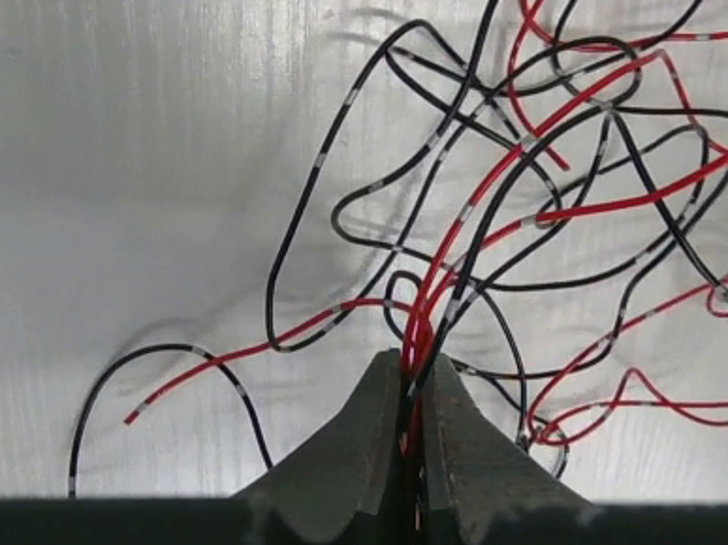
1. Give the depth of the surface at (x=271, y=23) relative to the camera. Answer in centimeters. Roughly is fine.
15 centimeters or so.
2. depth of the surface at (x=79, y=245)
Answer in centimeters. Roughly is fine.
I'd estimate 15 centimeters.
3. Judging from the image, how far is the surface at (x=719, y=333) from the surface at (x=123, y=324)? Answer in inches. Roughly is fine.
It comes to 6 inches.
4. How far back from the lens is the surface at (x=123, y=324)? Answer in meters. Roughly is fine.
The surface at (x=123, y=324) sits about 0.16 meters away.
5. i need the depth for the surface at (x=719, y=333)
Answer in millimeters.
Roughly 207 millimeters from the viewpoint.
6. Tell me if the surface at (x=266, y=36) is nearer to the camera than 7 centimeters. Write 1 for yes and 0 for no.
0
